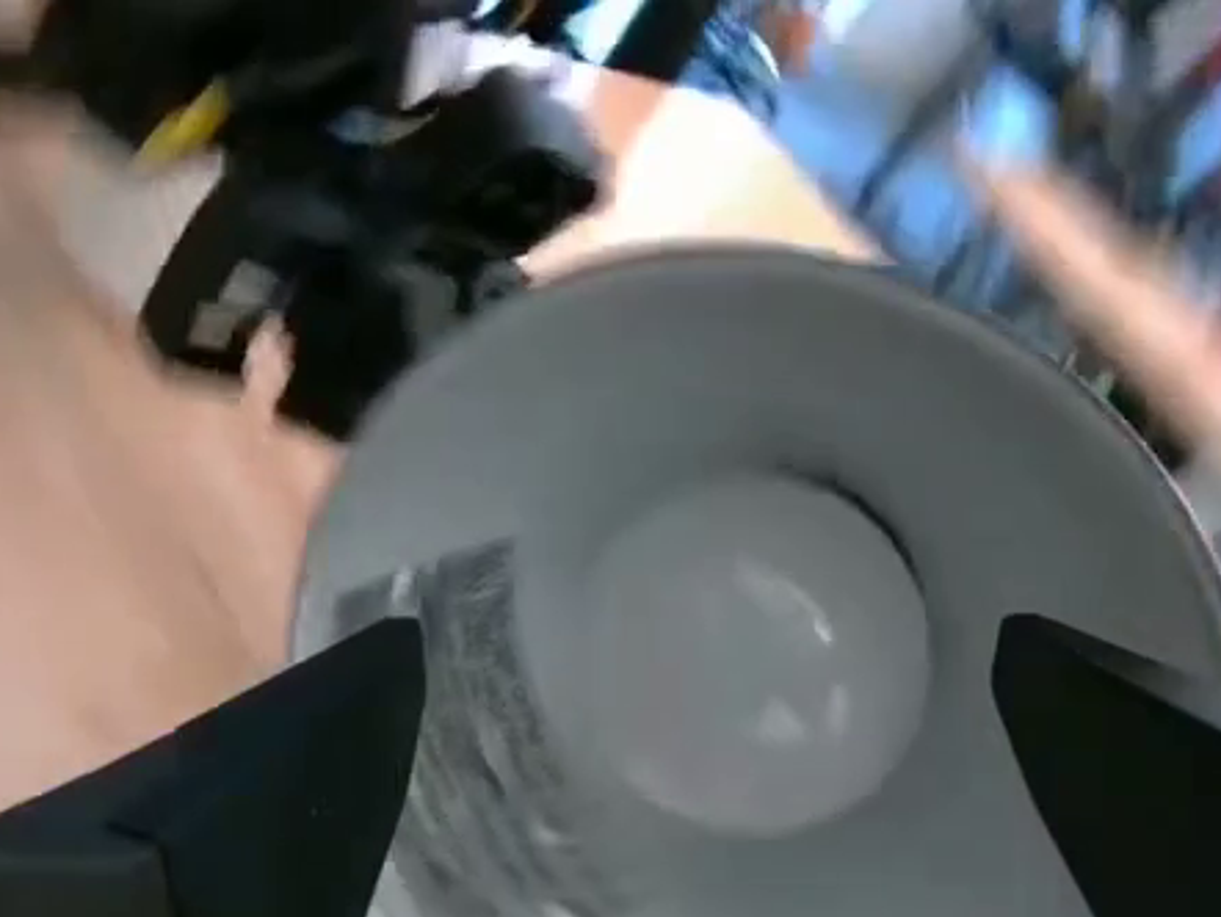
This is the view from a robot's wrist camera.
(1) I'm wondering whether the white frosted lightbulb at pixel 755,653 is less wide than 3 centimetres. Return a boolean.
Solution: False
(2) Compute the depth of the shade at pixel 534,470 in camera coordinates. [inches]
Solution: 6 inches
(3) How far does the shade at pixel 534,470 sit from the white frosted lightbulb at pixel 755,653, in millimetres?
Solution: 58 millimetres
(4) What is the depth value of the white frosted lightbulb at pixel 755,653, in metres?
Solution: 0.18 metres
